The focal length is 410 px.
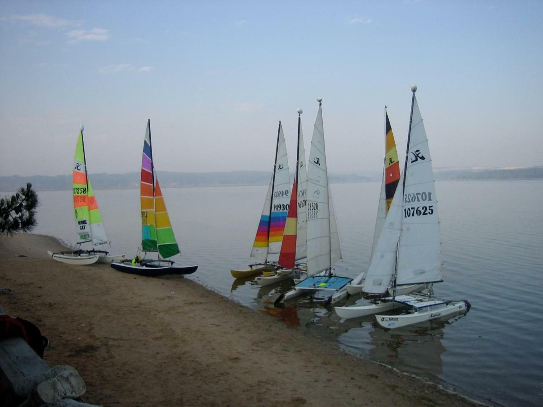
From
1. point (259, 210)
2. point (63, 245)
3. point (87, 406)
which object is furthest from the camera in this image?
point (259, 210)

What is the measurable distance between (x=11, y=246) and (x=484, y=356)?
3464cm

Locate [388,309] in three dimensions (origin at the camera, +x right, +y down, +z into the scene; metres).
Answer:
(4.92, 4.48, 17.25)

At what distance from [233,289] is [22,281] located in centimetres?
1004

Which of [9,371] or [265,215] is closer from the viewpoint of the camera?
[9,371]

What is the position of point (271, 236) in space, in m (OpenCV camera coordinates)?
(0.01, 1.98, 24.25)

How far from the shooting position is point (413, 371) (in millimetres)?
12094

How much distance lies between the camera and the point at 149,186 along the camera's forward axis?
921 inches

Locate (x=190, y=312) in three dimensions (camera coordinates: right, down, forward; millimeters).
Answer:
(-3094, 4168, 15633)

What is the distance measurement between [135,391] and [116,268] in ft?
53.0

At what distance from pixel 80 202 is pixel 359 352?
1953 cm

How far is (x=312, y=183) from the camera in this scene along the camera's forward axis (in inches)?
754

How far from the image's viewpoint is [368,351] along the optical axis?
44.7ft

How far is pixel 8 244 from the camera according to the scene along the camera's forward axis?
114ft

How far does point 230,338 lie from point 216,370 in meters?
2.79

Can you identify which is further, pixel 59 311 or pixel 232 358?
pixel 59 311

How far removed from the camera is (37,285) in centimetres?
1781

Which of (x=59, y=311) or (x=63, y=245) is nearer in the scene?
(x=59, y=311)

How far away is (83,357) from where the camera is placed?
9.85 meters

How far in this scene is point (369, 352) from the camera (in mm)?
13500

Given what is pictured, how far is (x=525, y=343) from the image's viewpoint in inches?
563

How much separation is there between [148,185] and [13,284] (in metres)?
8.40

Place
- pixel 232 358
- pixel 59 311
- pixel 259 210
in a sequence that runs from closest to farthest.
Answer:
1. pixel 232 358
2. pixel 59 311
3. pixel 259 210
